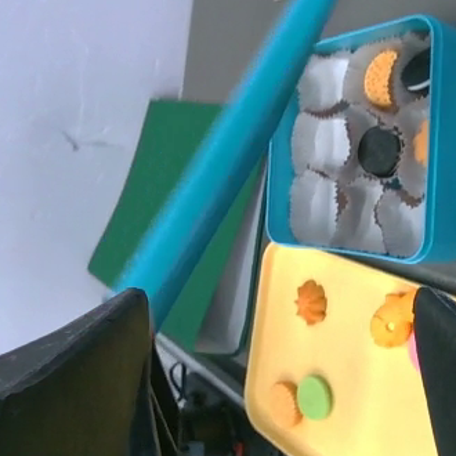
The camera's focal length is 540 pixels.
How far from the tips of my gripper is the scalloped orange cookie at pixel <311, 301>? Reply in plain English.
The Euclidean distance from the gripper fingertips to the scalloped orange cookie at pixel <311, 301> is 15.6 in.
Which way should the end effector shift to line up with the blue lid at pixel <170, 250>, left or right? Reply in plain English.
Relative to the end effector, the blue lid at pixel <170, 250> falls on the left.
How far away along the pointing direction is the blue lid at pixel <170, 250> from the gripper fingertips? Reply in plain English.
The axial distance from the jaws to the blue lid at pixel <170, 250> is 0.9 in.
